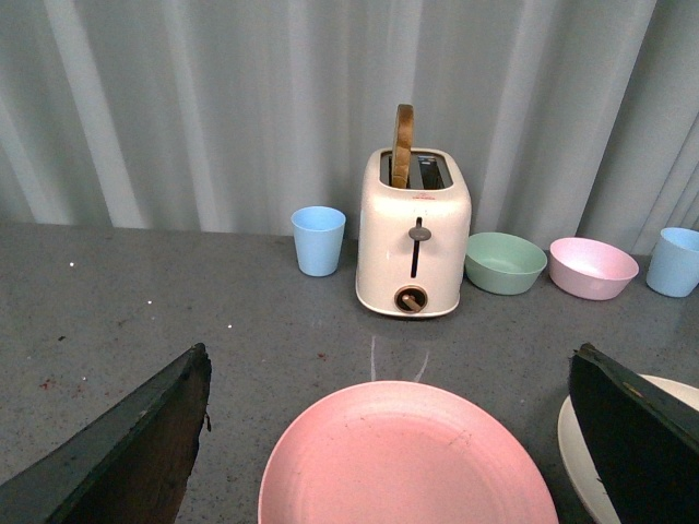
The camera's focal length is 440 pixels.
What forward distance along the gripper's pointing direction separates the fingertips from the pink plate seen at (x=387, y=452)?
0.184 meters.
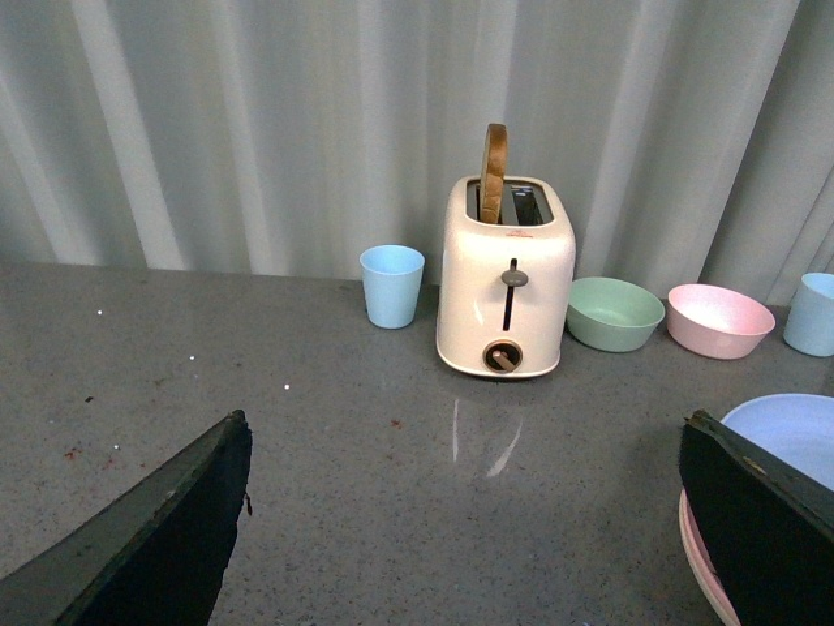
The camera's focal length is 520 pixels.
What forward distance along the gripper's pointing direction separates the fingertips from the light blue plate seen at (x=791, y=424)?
0.244 meters.
